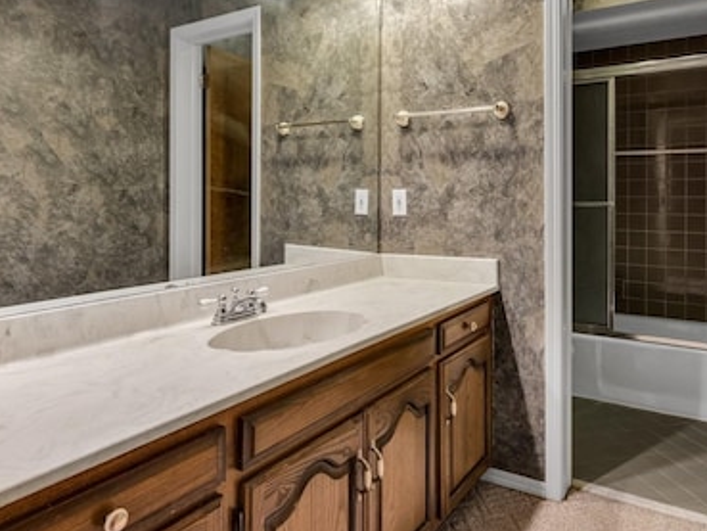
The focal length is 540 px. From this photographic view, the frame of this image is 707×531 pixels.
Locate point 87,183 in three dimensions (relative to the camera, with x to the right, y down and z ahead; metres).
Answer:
(-0.64, -0.21, 1.34)

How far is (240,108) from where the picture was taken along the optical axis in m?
1.80

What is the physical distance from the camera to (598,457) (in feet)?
7.85

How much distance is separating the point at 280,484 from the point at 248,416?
0.60 ft

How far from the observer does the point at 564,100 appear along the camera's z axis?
193 cm

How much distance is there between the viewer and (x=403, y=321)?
4.87ft

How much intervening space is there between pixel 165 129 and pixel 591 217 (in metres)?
2.93

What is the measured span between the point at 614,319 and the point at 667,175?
1.05 metres

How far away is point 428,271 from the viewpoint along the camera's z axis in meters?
2.24

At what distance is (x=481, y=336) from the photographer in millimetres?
2018

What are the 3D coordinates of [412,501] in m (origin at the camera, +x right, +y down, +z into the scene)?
(0.18, 0.68, 1.63)

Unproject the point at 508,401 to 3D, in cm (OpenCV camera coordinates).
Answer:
(62, 53, 215)

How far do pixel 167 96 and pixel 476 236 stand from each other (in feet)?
4.08

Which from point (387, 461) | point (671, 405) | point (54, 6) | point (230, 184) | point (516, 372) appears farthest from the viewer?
point (671, 405)

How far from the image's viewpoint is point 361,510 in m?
1.38

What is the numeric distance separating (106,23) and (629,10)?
8.44 feet

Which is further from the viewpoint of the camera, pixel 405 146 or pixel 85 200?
pixel 405 146

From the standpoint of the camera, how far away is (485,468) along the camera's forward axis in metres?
2.14

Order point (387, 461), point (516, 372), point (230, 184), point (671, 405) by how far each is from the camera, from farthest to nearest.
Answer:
point (671, 405) > point (516, 372) > point (230, 184) > point (387, 461)

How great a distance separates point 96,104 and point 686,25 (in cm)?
307

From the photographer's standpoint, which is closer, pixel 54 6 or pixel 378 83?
pixel 54 6

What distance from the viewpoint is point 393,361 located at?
1.47 m
